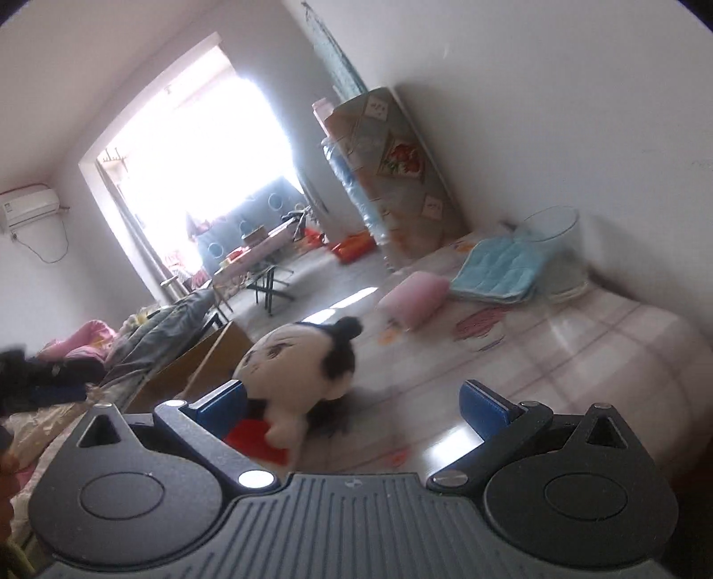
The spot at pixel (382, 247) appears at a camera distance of 112.0 centimetres.
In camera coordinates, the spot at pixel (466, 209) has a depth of 75.6 centimetres.
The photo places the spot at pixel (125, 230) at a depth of 277.5 centimetres.
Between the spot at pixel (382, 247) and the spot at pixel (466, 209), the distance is 40.6 centimetres.
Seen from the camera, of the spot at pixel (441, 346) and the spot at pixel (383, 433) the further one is the spot at pixel (441, 346).
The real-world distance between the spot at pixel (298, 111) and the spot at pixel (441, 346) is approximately 250.8 centimetres.
